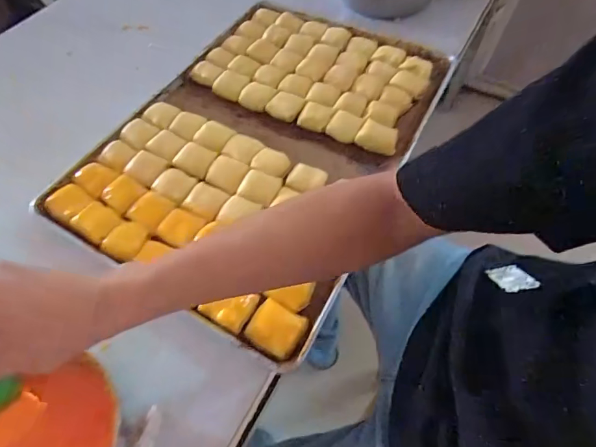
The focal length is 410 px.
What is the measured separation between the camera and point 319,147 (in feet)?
2.003

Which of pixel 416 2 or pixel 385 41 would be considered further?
pixel 416 2

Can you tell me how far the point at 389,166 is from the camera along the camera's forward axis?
2.031ft

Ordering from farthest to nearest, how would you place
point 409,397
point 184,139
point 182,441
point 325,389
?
point 325,389 > point 184,139 > point 409,397 > point 182,441

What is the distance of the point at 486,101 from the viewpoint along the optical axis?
1.571 m

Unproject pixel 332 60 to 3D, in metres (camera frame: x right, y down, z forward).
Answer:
(0.057, -0.282, 0.698)

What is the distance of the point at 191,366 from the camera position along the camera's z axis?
17.67 inches

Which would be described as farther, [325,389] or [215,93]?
[325,389]

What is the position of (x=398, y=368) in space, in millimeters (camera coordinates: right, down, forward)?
(109, 157, 490)

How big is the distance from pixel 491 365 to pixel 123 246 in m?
0.425

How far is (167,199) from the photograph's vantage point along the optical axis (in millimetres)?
523

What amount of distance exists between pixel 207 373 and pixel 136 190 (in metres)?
0.250

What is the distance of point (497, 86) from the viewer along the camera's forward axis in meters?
1.560

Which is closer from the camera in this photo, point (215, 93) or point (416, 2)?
point (215, 93)

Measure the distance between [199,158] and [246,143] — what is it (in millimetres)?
74

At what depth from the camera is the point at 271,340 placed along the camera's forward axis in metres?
0.443

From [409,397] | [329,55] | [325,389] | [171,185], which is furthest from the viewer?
[325,389]

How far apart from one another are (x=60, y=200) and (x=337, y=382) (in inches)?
30.68

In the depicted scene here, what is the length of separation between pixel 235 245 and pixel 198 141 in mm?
316

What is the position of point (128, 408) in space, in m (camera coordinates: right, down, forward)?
(-0.172, 0.185, 0.417)

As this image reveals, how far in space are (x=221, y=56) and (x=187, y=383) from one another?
0.517 metres

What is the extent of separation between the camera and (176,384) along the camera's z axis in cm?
43.6

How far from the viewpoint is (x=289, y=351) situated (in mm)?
441
